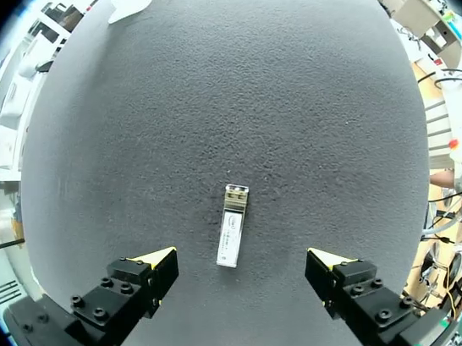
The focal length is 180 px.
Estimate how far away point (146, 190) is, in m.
0.121
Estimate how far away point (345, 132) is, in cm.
11.4
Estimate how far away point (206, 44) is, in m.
0.120
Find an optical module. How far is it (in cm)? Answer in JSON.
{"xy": [231, 237], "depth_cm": 11.1}
